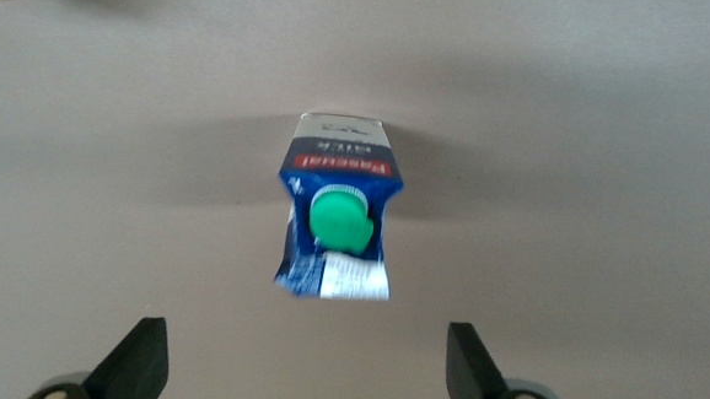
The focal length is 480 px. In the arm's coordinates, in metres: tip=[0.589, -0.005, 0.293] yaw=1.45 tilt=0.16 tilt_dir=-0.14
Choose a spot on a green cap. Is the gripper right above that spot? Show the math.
Green cap: at (340, 225)
Spot straight below the gripper: (319, 238)
Offset right in the image ~ 0.011 m
Offset up in the image ~ 0.007 m
Image right, in the arm's axes = (cos(yaw), sin(yaw)) = (cos(1.45), sin(1.45)) = (0.121, 0.993)
Image up, in the arm's axes = (-sin(yaw), cos(yaw)) = (-0.993, 0.121)
Move = offset right * image right + offset up * image up = 0.011 * (0.121, 0.993) + 0.007 * (-0.993, 0.121) = (-0.006, 0.012) m
Target = tip + move = (0.589, -0.005) + (-0.006, 0.012) = (0.583, 0.007) m
Distance to move = sqrt((-0.006)**2 + 0.012**2) = 0.013 m
Lined up (within 0.02 m)? 0.013 < 0.02, so yes
